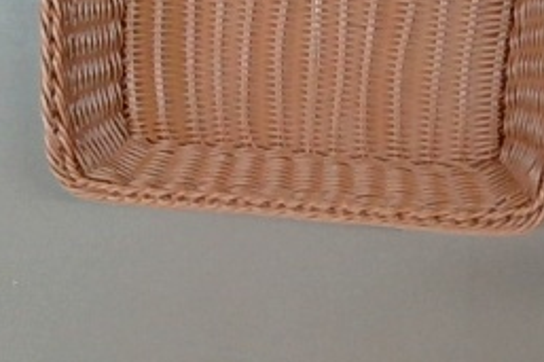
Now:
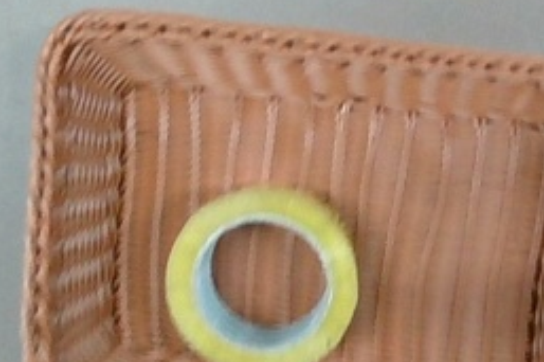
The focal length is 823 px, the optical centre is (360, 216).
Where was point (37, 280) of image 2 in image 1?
[52, 67]
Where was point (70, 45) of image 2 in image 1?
out of view
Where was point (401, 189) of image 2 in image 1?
out of view
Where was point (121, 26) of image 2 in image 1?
out of view
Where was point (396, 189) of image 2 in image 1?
out of view
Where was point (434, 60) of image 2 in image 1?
out of view
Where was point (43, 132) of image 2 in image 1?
out of view
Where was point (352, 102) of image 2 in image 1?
out of view
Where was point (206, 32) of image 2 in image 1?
out of view
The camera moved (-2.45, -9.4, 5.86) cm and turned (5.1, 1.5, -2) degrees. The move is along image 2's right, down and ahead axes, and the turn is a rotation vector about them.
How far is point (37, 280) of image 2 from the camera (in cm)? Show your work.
Match in image 1: (52, 67)
Lens distortion: small
With the camera's turn undone = (52, 67) rotated by (-5.1, -1.5, 2) degrees = (35, 130)
Disparity in y = 130 - 280 = -150 px
Pixels from centre = 130 - 216 = -86 px
Depth = (focal length × move down - pixels from centre × move ahead) / disparity = (823 × (-9.4) - (-86) × 5.86) / (-150) = (-7736.2 - (-503.96)) / (-150) = -7232.24 / (-150) = 48.2 cm
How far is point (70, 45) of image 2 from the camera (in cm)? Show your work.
Match in image 1: out of view, so can't triangulate
Estimated depth ≈ 46.1 cm
